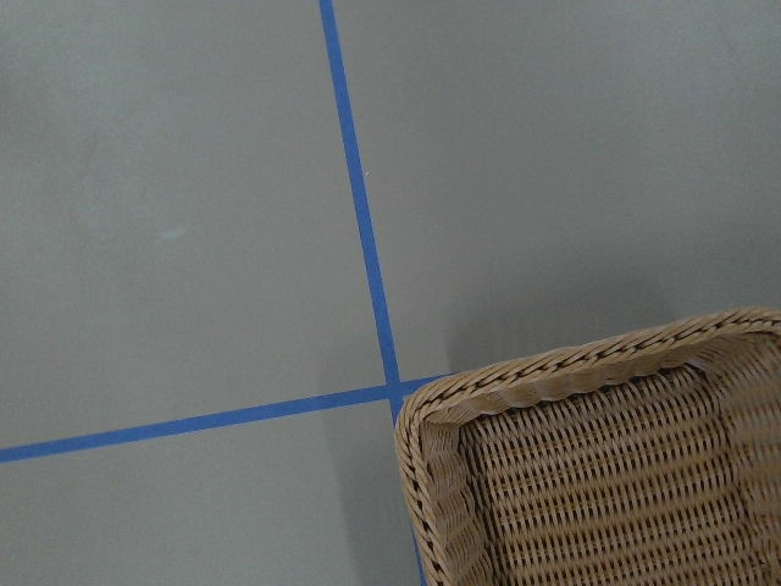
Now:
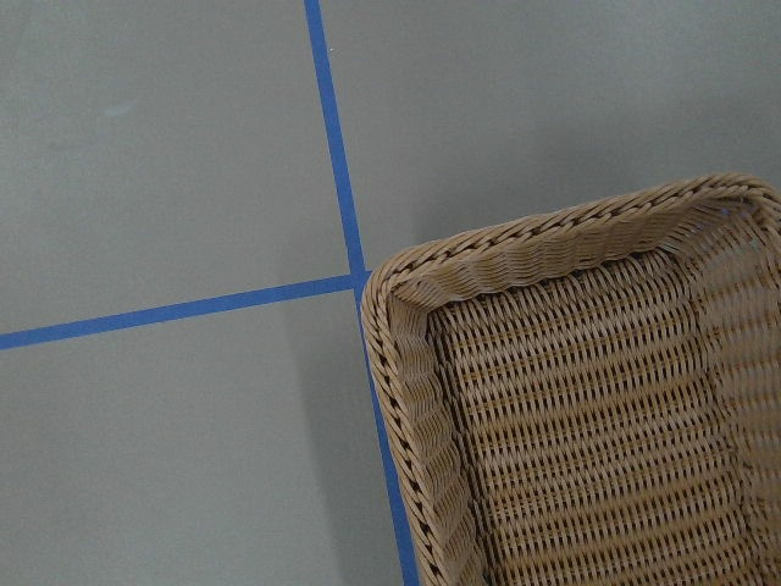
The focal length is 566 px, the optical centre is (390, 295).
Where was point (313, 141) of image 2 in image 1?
[350, 257]
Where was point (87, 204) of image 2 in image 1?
[146, 319]
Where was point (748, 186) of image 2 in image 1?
[772, 321]
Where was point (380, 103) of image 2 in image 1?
[413, 220]
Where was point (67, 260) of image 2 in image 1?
[129, 370]
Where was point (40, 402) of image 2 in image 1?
[106, 501]
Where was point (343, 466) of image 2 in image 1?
[381, 570]
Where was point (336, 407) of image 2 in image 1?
[374, 512]
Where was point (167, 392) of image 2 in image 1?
[219, 495]
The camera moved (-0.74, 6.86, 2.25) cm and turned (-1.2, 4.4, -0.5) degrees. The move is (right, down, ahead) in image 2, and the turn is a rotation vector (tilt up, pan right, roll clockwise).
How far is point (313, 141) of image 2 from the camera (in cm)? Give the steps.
Same point in image 1: (350, 257)
Lens distortion: small
With the camera's turn undone = (350, 257) rotated by (1.2, -4.4, 0.5) degrees = (306, 244)
Parallax in y = 244 - 141 = 103 px
Pixels from centre = 244 - 295 = -51 px
Depth = (focal length · move down - pixels from centre · move ahead) / parallax = (566 · 6.86 - (-51) · 2.25) / 103 = (3882.76 - (-114.75)) / 103 = 3997.51 / 103 = 38.8 cm
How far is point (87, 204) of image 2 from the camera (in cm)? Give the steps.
Same point in image 1: (146, 319)
Lens distortion: small
With the camera's turn undone = (146, 319) rotated by (1.2, -4.4, 0.5) degrees = (93, 305)
Parallax in y = 305 - 204 = 101 px
Pixels from centre = 305 - 295 = 10 px
Depth = (focal length · move down - pixels from centre · move ahead) / parallax = (566 · 6.86 - 10 · 2.25) / 101 = (3882.76 - 22.5) / 101 = 3860.26 / 101 = 38.2 cm
